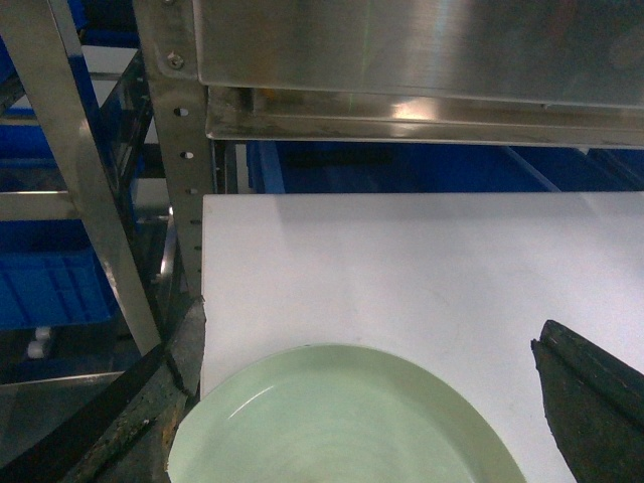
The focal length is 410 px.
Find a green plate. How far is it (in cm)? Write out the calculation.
Pixel: (332, 423)
Endpoints: (190, 414), (478, 414)
Apparent size = 478 - 190 = 288 px
Physical size ≈ 15.4 cm
Distance = focal length · physical size / apparent size = 410 · 15.4 / 288 = 21.9 cm
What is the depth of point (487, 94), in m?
0.241
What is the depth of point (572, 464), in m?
0.083
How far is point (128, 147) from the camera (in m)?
0.477
